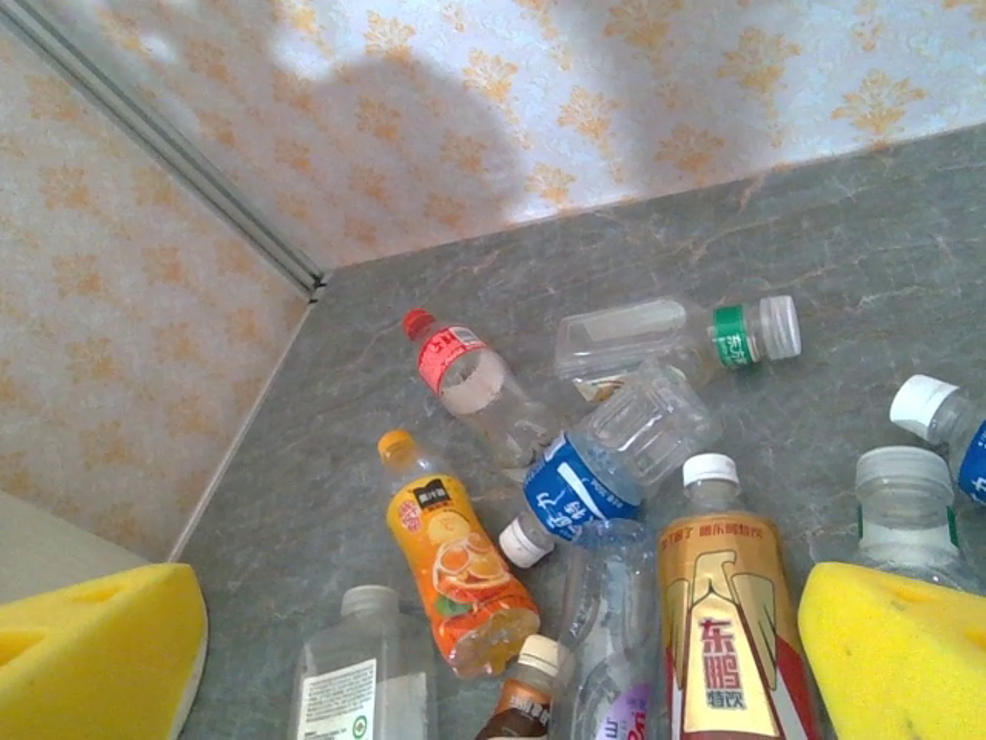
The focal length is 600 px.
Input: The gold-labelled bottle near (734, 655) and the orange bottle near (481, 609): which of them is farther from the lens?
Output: the orange bottle
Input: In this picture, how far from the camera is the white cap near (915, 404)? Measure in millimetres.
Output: roughly 307 mm
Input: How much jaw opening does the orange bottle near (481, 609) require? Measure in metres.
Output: roughly 0.054 m
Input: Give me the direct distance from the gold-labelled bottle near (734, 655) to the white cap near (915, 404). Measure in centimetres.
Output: roughly 16.0 cm
